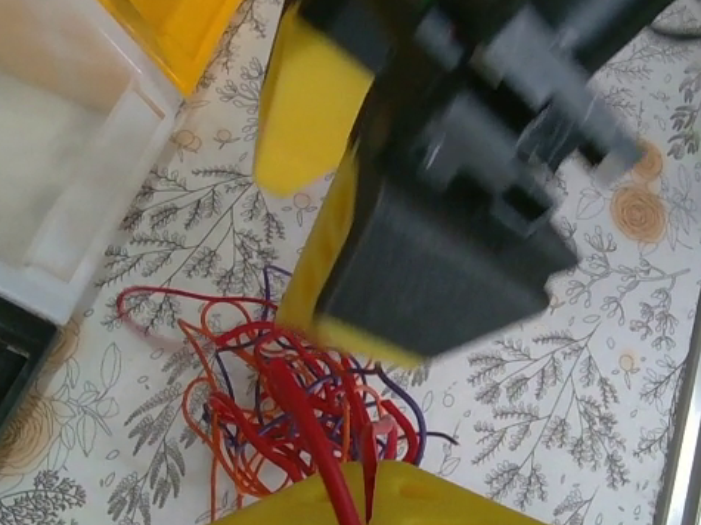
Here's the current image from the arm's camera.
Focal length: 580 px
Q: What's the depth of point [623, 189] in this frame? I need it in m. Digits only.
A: 0.358
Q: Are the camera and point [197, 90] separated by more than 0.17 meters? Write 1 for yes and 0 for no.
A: 1
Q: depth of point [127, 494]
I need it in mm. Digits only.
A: 245
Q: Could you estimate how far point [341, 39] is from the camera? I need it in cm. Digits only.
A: 18.1
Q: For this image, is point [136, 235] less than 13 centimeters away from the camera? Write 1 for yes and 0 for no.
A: 0
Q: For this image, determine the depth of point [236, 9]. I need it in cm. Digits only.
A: 33.9
